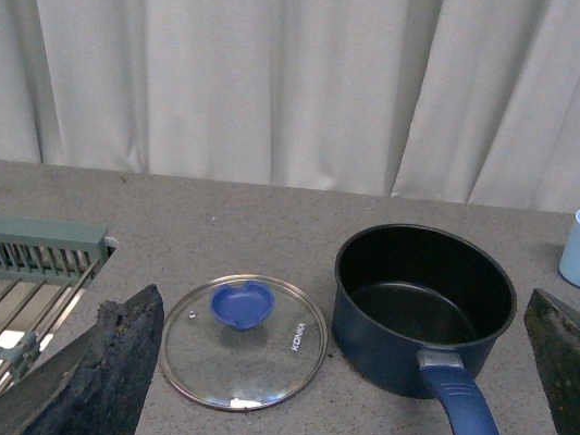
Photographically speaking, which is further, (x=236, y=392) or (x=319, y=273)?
(x=319, y=273)

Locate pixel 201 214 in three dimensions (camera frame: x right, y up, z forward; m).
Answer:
(-0.129, 0.004, 0.642)

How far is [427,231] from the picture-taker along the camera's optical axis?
18.82 inches

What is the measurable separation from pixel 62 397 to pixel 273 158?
66.1 cm

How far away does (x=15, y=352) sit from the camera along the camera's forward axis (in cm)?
45.6

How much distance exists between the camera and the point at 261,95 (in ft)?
2.101

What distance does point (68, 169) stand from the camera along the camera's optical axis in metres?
0.742

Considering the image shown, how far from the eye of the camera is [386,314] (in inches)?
18.92

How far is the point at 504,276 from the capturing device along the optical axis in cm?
42.6

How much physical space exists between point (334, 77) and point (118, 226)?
0.372m

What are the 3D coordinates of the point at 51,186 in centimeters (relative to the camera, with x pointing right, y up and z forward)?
(-37.7, 4.9, 69.4)

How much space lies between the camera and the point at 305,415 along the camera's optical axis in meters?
0.382

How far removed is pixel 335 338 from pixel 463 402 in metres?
0.172

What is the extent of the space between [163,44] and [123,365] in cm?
62.3

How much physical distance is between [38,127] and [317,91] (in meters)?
0.479

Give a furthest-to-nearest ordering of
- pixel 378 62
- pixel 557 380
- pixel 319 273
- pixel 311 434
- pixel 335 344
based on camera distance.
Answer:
pixel 378 62, pixel 319 273, pixel 335 344, pixel 311 434, pixel 557 380

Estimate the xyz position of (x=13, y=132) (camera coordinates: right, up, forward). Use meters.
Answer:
(-0.461, 0.143, 0.733)

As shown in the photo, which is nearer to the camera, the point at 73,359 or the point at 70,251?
the point at 73,359

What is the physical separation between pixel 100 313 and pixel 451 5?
1.913 ft

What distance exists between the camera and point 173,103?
26.30 inches

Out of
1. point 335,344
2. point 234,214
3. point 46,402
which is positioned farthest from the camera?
point 234,214

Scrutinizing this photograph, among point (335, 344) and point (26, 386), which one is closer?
point (26, 386)

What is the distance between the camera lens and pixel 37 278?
62.5cm
